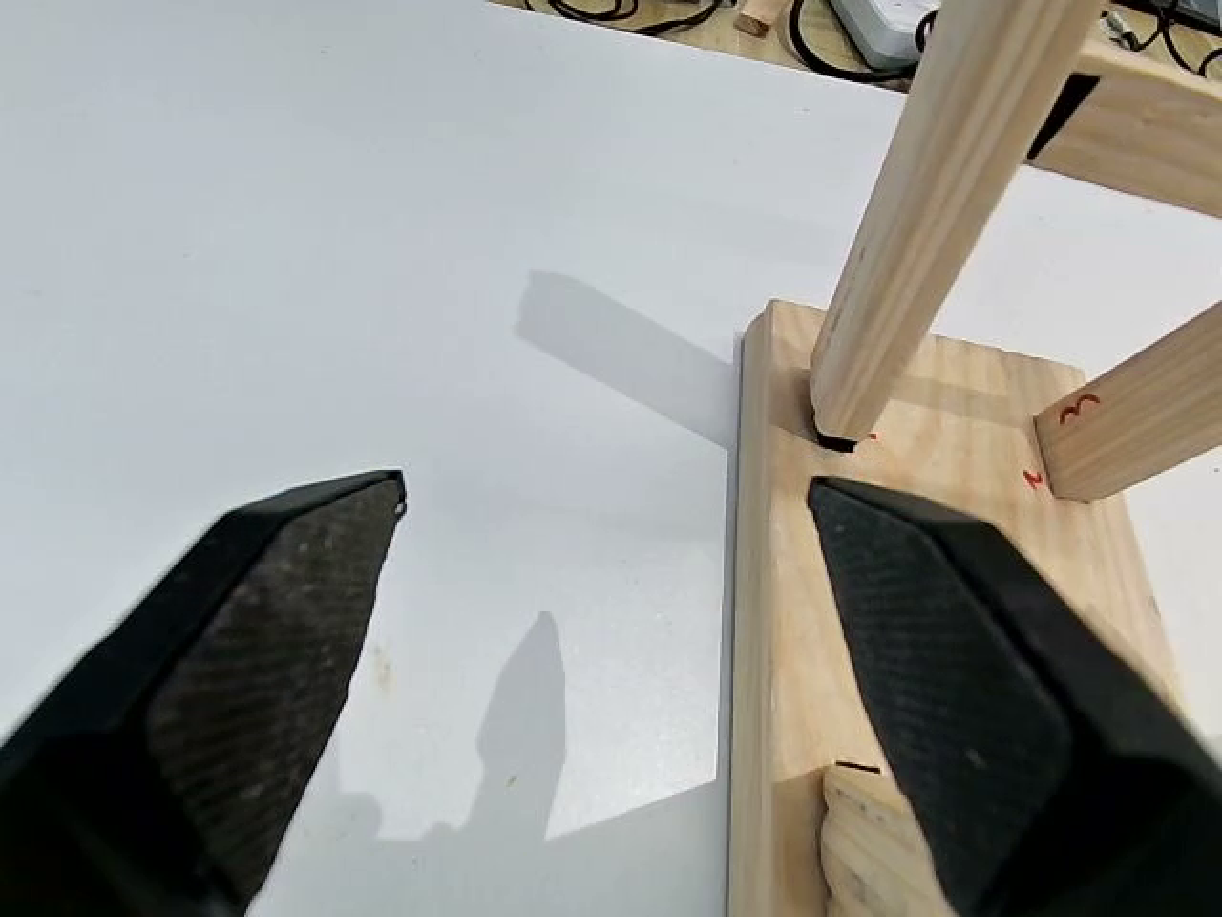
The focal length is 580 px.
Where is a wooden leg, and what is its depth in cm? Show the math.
Pixel: (1148, 415)
Endpoints: (1119, 367), (1177, 464)
Span in the image = √((1177 - 1119)² + (464 - 367)²) = 113 px
True span ≈ 3.9 cm
Depth = focal length · true span / span in the image = 580 · 3.9 / 113 = 20.0 cm
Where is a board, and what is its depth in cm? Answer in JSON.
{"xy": [951, 440], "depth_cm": 22.7}
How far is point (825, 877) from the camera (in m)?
0.152
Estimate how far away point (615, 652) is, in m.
0.199
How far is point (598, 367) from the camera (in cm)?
26.1
